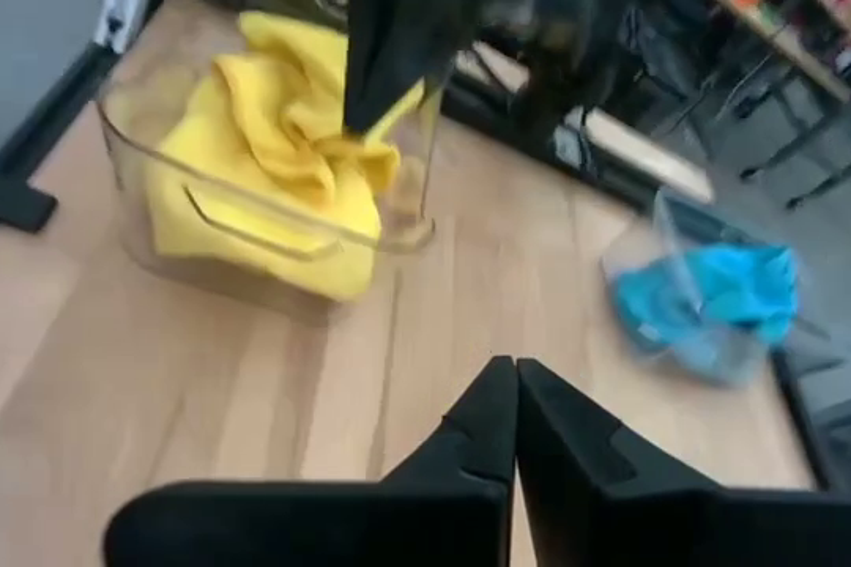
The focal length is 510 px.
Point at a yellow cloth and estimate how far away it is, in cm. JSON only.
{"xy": [257, 136], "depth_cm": 31.0}
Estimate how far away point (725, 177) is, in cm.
319.7
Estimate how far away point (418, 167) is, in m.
0.468
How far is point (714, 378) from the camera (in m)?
0.528
